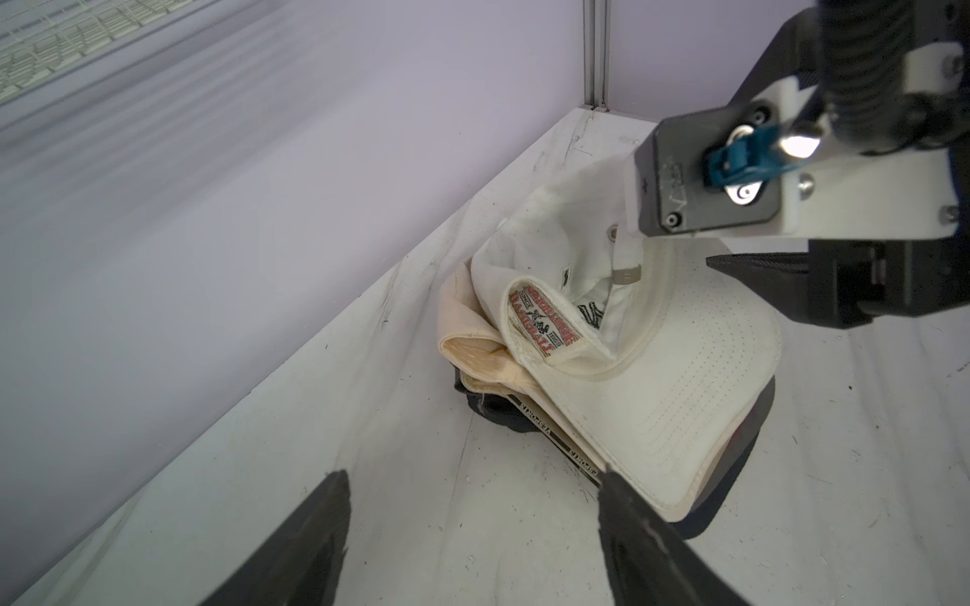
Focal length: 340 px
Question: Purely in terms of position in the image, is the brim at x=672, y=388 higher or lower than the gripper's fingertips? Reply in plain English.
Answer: In the image, the brim at x=672, y=388 appears higher than the gripper's fingertips.

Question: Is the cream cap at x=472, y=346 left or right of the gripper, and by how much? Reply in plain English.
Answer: My estimate is 0.003 metres to the left.

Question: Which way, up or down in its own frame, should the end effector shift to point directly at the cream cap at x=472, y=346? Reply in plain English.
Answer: Go down.

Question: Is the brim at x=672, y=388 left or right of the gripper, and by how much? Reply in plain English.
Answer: My estimate is 0.138 metres to the right.

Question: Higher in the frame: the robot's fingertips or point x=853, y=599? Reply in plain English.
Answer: In the frame, the robot's fingertips appear higher than point x=853, y=599.

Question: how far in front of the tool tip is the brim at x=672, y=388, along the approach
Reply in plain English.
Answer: About 0.125 metres, forward only.

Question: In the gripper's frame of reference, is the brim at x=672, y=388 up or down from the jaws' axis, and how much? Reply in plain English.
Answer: Go 0.073 metres down.

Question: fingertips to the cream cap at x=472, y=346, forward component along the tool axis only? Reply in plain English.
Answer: Approximately 0.104 metres.

